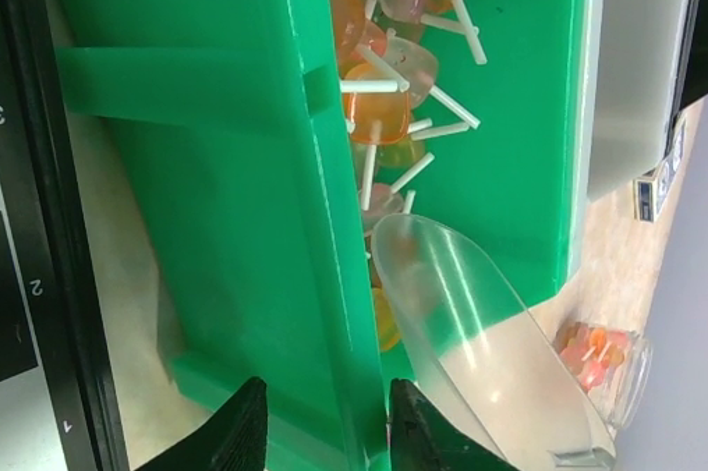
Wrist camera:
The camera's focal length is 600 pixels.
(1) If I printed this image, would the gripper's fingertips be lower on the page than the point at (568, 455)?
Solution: no
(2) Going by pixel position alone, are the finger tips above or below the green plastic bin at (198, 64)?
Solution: below
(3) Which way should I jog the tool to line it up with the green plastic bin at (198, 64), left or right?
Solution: left
